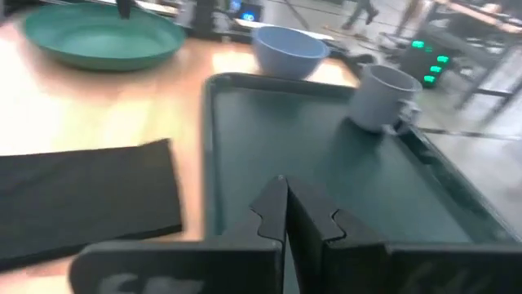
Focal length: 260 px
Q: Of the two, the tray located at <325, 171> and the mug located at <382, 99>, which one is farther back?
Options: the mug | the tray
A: the mug
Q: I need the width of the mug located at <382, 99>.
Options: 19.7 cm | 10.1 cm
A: 10.1 cm
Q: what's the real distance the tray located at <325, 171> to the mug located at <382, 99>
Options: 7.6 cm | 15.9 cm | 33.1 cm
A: 15.9 cm
